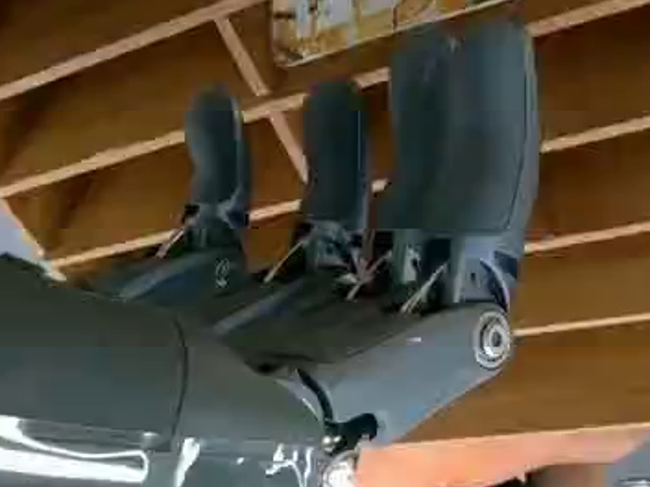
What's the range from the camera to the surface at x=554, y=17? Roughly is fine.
Around 15 cm.
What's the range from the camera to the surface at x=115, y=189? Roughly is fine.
Around 26 cm.
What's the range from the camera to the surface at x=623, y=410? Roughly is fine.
Around 21 cm.
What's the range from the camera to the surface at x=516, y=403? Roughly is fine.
Around 23 cm.
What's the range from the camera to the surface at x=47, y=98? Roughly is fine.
Around 25 cm.
